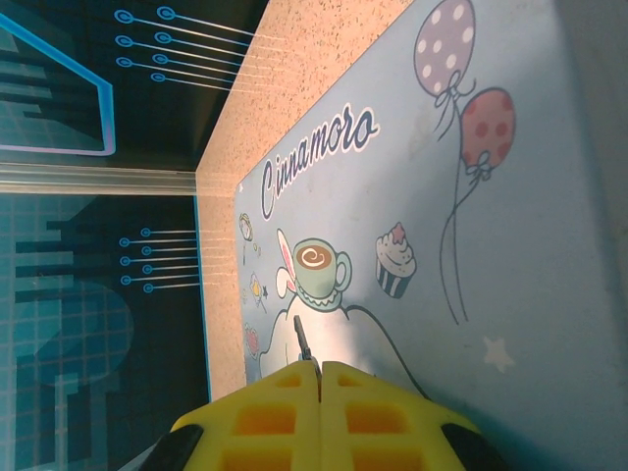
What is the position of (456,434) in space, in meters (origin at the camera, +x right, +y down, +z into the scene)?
(0.022, 0.031, 0.061)

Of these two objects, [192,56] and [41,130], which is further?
[41,130]

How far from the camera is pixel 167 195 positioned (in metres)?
0.789

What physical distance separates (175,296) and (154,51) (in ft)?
1.527

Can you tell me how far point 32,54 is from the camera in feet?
1.392

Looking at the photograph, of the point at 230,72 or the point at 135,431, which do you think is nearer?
the point at 230,72

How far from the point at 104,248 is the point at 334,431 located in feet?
2.523

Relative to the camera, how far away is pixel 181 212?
0.794m

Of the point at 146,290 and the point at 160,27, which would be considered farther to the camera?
the point at 146,290

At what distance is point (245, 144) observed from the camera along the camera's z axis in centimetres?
44.1

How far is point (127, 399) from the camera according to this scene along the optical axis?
682 mm

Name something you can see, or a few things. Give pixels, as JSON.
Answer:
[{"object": "key", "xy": [302, 345]}]

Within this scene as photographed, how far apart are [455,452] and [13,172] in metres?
0.823

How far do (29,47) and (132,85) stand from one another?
11.0 cm

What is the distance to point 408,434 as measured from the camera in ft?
0.204

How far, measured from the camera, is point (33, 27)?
39.0cm

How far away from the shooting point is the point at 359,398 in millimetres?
73

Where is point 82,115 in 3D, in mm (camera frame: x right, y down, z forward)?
(-334, -179, 547)
